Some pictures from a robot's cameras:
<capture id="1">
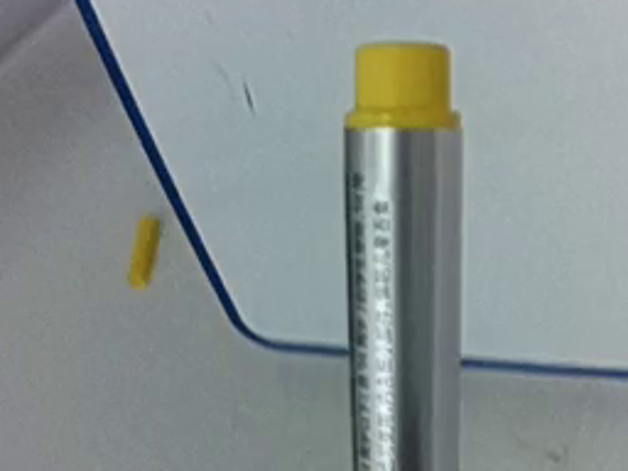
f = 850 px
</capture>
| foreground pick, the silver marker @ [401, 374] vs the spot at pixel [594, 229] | The silver marker @ [401, 374]. |
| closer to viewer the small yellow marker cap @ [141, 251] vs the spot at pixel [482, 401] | The spot at pixel [482, 401]. |
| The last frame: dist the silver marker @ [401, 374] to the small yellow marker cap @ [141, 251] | 375 millimeters. |
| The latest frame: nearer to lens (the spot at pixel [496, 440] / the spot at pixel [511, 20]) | The spot at pixel [511, 20]. |
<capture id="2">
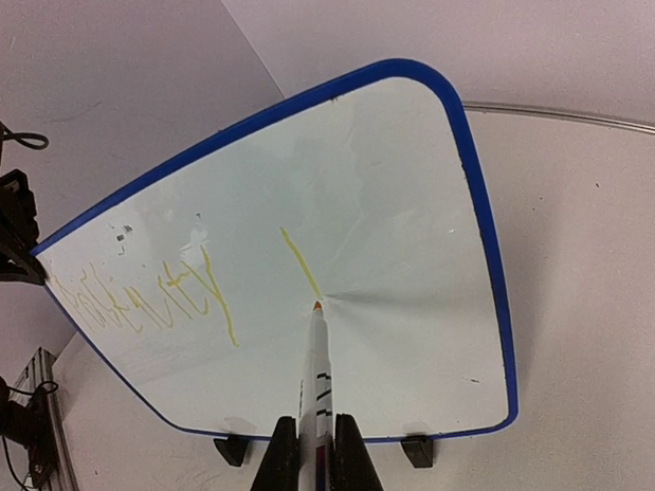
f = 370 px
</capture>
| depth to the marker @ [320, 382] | 110 millimeters. |
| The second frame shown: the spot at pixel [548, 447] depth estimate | 183 millimeters. |
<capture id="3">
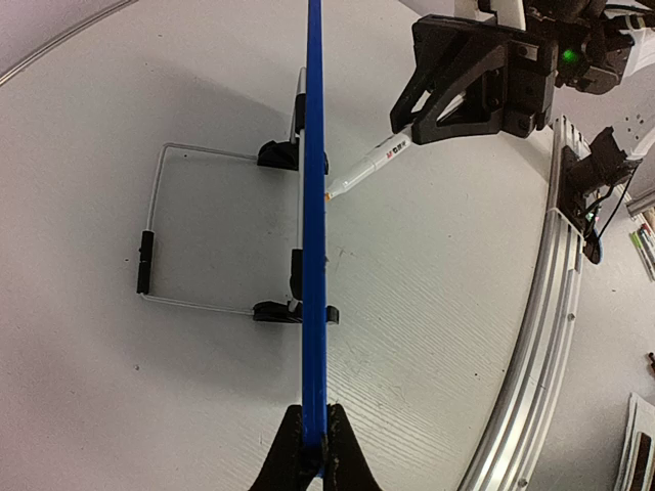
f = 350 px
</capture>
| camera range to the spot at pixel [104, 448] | 211 millimeters. |
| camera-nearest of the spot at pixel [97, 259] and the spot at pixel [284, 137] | The spot at pixel [97, 259]. |
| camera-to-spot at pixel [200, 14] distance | 419 millimeters. |
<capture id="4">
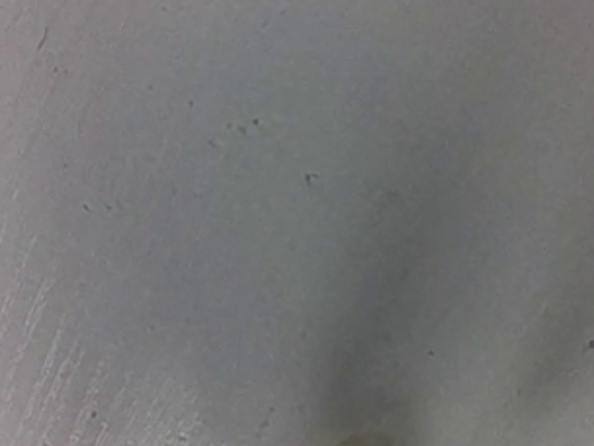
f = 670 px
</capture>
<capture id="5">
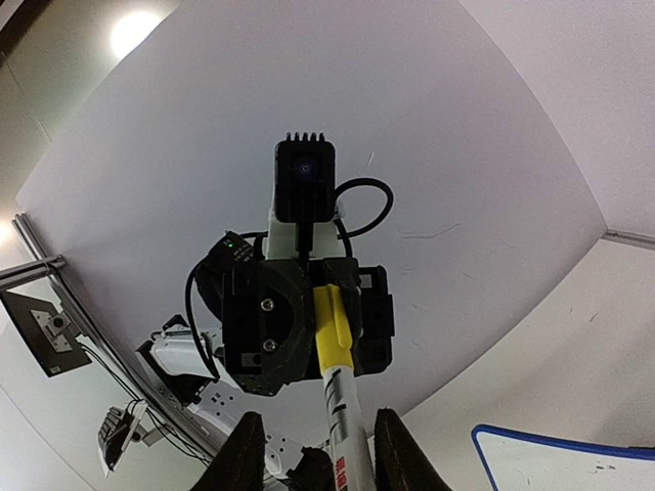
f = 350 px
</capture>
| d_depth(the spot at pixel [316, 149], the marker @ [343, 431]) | 119 millimeters. |
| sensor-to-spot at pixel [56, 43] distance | 962 millimeters. |
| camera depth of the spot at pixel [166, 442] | 792 millimeters. |
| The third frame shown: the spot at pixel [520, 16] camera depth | 163 millimeters. |
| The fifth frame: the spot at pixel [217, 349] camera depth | 359 millimeters. |
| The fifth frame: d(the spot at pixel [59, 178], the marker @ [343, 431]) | 855 millimeters. |
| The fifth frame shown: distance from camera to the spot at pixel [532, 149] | 621 millimeters. |
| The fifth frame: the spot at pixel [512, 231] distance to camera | 645 millimeters. |
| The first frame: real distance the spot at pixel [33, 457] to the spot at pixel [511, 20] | 311 millimeters. |
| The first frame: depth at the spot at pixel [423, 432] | 76 millimeters. |
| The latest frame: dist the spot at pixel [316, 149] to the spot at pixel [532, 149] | 622 millimeters. |
